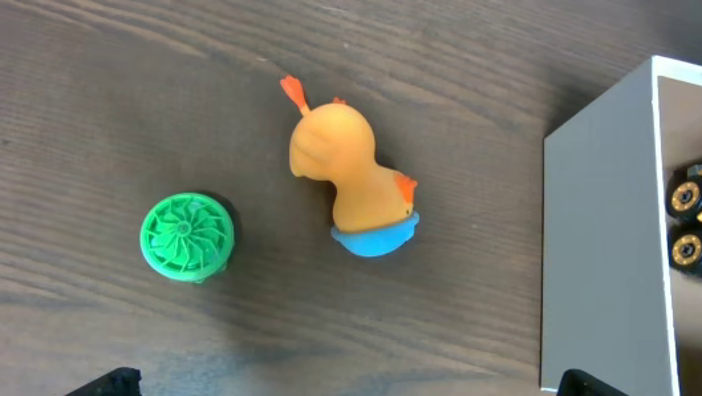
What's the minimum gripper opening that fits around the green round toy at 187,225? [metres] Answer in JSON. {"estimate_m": 0.050}
